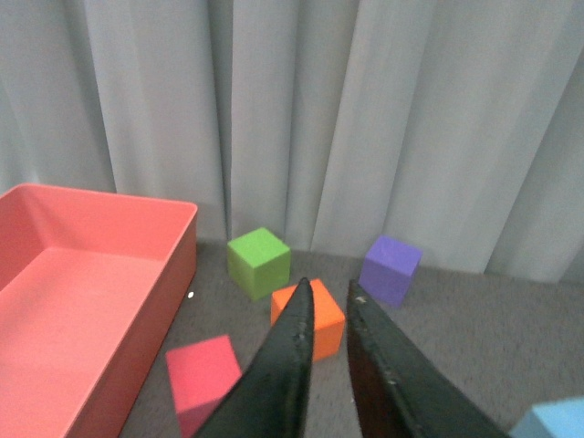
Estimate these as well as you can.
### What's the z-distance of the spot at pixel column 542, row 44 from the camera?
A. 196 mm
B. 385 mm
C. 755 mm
B

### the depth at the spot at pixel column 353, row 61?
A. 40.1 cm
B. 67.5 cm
A

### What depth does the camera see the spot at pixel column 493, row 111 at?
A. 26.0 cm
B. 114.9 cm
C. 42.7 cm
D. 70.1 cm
C

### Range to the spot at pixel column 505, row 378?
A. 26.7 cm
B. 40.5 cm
B

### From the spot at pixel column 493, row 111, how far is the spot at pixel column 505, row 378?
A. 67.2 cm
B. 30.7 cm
B

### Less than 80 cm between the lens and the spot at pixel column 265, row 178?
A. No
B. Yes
B

